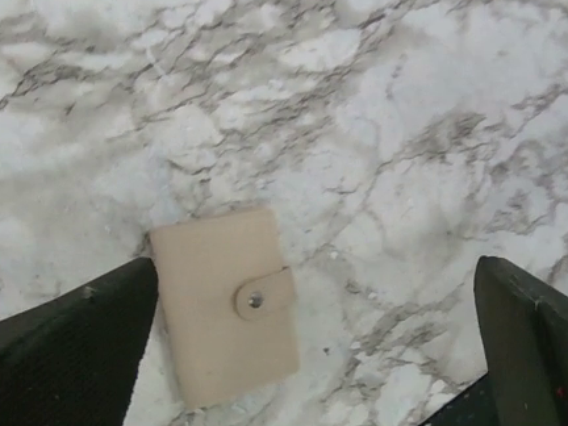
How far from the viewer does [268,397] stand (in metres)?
0.371

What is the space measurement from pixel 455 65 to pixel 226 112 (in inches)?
8.64

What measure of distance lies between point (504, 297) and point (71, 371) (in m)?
0.088

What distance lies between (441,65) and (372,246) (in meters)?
0.167

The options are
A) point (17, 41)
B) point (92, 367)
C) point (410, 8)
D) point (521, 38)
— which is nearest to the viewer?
point (92, 367)

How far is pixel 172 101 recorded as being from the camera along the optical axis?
13.62 inches

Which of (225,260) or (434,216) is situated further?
(434,216)

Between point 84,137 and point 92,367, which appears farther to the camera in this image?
point 84,137

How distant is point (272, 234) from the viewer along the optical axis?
357 mm

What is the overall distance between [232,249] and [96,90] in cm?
11.6

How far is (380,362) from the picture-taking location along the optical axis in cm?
41.7

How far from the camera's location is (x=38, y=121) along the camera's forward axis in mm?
310

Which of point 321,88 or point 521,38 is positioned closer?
point 321,88

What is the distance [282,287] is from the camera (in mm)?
356

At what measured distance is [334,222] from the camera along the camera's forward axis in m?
0.401

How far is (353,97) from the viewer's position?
0.413 metres

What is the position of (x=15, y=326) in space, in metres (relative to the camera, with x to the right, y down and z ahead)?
(-0.045, 0.019, 0.102)

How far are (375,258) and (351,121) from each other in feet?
0.334

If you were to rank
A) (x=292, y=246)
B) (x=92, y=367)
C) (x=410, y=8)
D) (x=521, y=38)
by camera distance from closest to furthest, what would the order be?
(x=92, y=367), (x=292, y=246), (x=410, y=8), (x=521, y=38)

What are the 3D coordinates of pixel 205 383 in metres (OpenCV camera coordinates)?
(-0.043, 0.095, 0.327)

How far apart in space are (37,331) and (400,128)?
0.373m

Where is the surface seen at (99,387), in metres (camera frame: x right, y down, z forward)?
(-0.036, 0.035, 0.119)

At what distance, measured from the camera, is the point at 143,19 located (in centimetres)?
33.8
